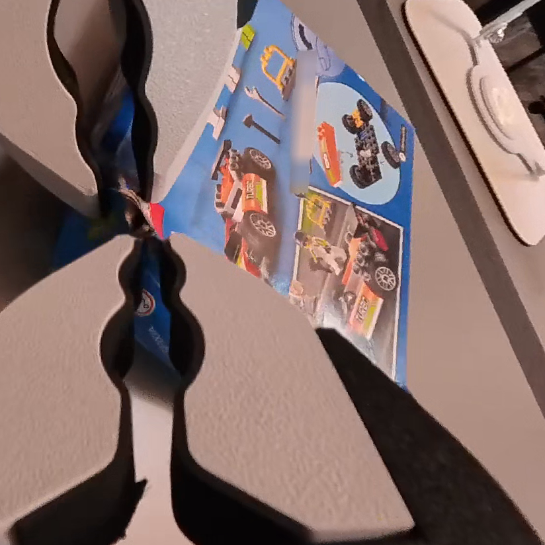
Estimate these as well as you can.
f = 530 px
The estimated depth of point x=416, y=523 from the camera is 0.070m.
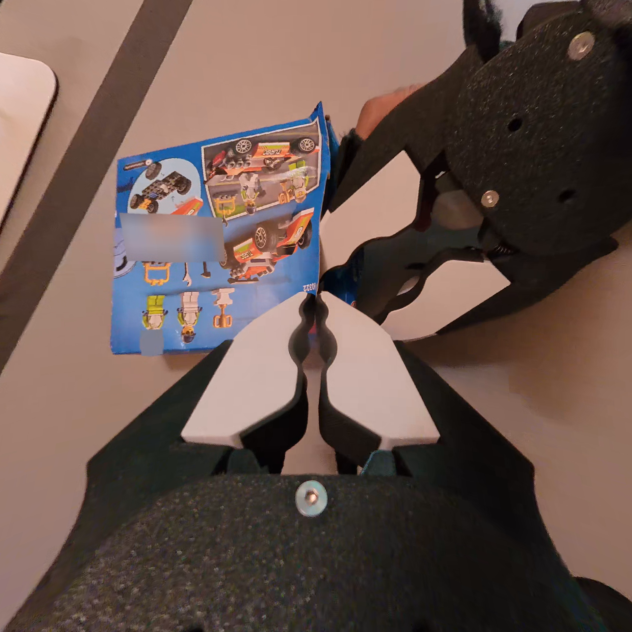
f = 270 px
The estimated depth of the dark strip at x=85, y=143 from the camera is 0.244m.
